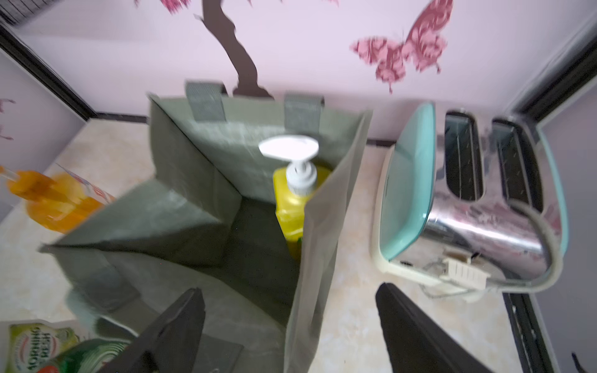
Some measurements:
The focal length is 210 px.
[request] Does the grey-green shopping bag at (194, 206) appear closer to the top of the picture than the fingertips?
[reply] Yes.
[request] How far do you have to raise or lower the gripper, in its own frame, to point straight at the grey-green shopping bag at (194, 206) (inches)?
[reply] The TCP, moving up or down in the gripper's frame to center on the grey-green shopping bag at (194, 206), needs to go 2.6 inches down.
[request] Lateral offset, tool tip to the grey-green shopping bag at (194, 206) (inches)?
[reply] The left-right offset of the grey-green shopping bag at (194, 206) with respect to the end effector is 5.1 inches left.
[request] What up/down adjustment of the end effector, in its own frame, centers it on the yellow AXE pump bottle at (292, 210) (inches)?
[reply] The TCP, moving up or down in the tool frame to center on the yellow AXE pump bottle at (292, 210), needs to go 2.1 inches down.
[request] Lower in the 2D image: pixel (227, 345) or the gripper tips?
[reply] In the 2D image, pixel (227, 345) appears lower than the gripper tips.
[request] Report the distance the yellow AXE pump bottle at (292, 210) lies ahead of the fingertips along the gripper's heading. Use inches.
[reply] To be level with the yellow AXE pump bottle at (292, 210), the gripper must still advance 5.7 inches.
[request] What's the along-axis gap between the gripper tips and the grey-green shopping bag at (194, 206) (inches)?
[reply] Along the tool axis, the grey-green shopping bag at (194, 206) sits beyond the tool tip by 6.7 inches.
